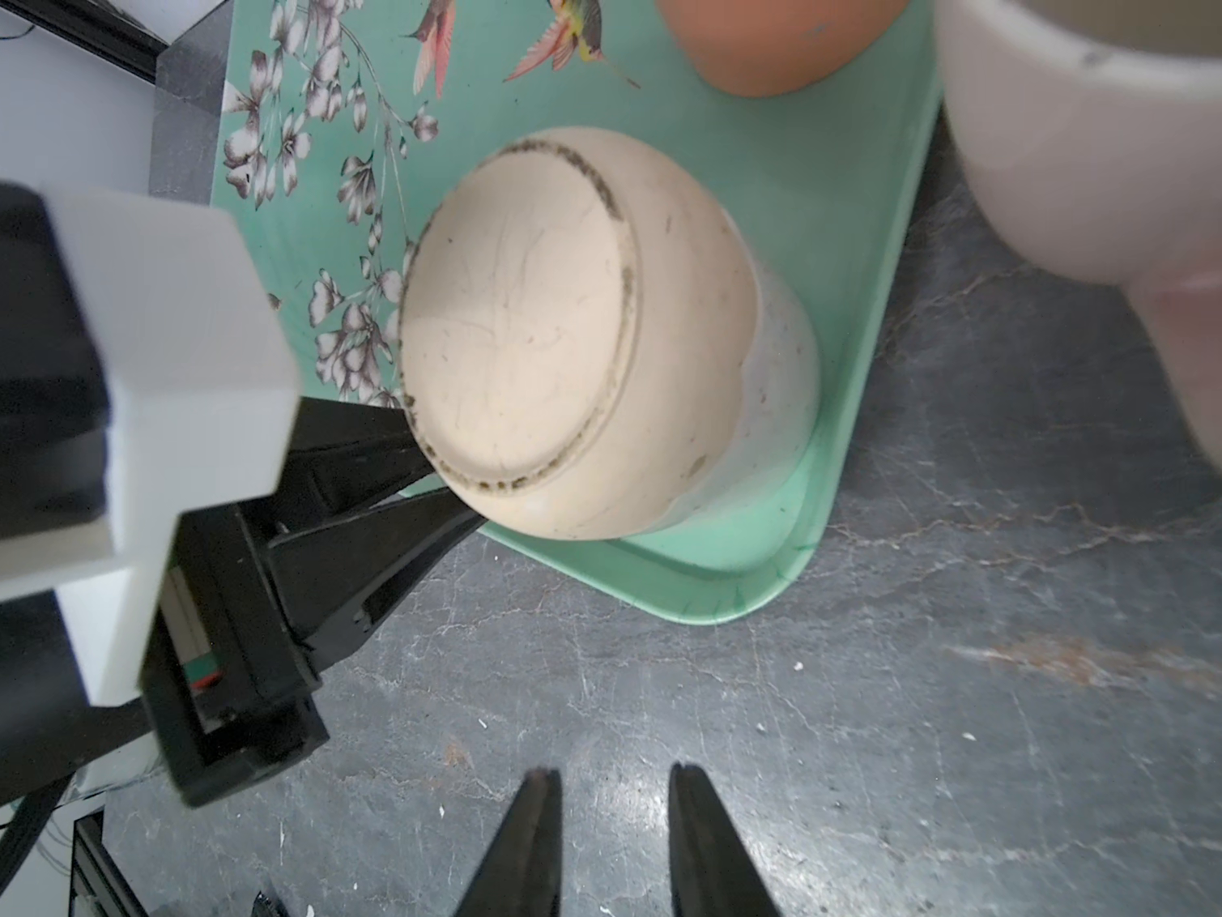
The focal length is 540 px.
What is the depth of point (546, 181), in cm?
10.8
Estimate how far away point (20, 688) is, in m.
0.107
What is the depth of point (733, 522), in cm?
18.2
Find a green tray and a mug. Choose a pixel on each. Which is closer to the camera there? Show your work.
Green tray: at (811, 159), depth ≈ 17.1 cm
Mug: at (611, 356), depth ≈ 9.9 cm
Comparison: 9.9 < 17.1
Closer to the camera: mug
